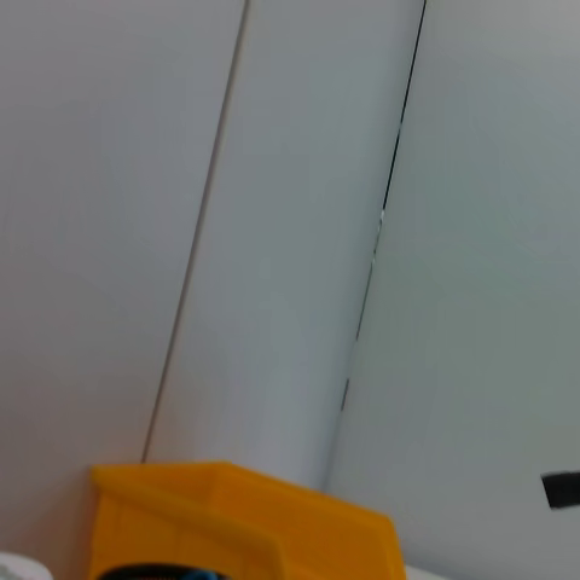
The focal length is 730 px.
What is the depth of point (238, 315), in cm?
69.5
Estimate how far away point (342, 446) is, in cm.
97.4
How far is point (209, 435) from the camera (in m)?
0.68
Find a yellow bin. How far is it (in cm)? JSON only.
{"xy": [224, 518], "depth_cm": 49.4}
